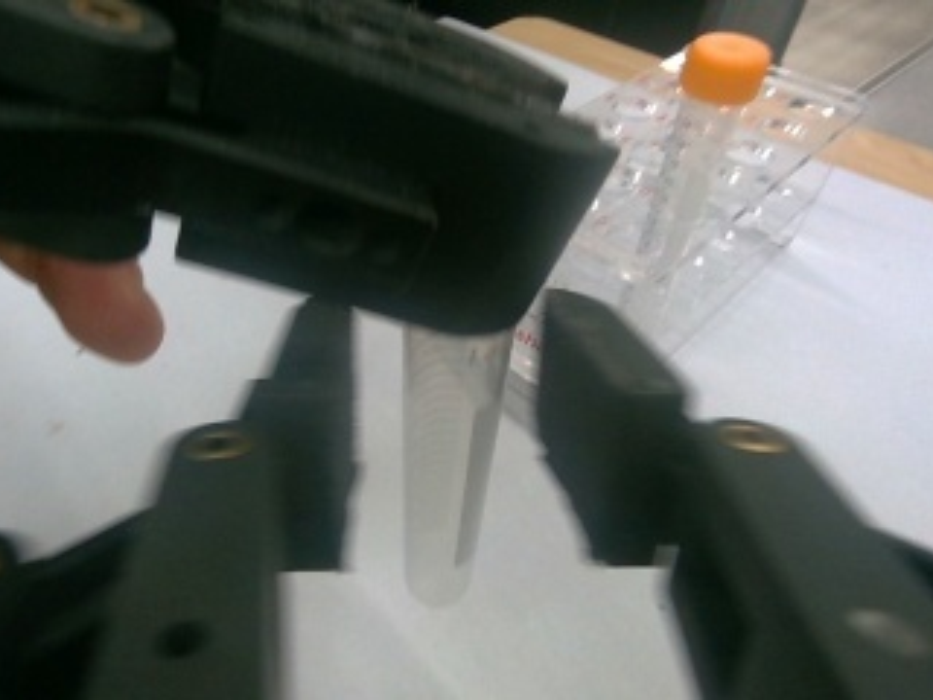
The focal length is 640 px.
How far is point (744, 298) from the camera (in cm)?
27.7
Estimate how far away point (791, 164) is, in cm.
22.2
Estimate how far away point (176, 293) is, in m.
0.284
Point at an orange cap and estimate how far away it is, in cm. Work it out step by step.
Location: (727, 56)
Opposite edges: (687, 58), (761, 77)
Span in pixels = sqrt((761 - 687)**2 + (77 - 58)**2) = 76 px
Real span ~ 1.9 cm
Distance from the camera = focal length * real span / span in pixels = 640 * 1.9 / 76 = 16.0 cm
